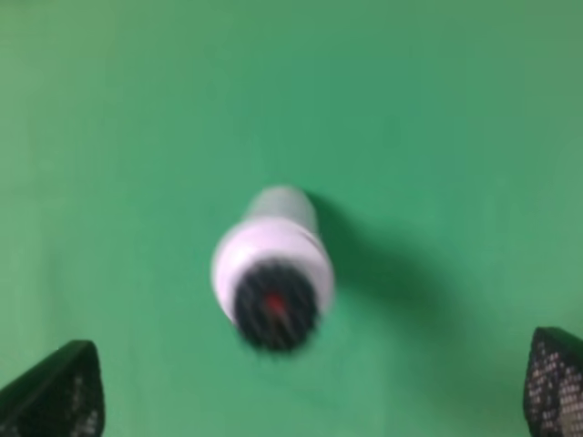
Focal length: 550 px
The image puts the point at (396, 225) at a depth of 12.2 inches.
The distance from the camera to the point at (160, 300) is 12.3 inches.
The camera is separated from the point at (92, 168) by 12.0 inches.
